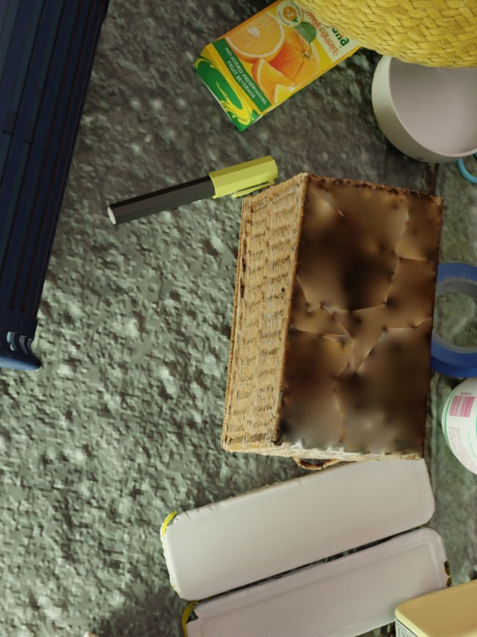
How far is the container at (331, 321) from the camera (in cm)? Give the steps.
Opposite edges: (316, 174), (316, 469)
Actual size ≈ 20.3 cm
Size in pixels = 469 - 174 = 295 px
Focal length ≈ 810 px
Depth = focal length * actual size / size in pixels = 810 * 20.3 / 295 = 55.7 cm
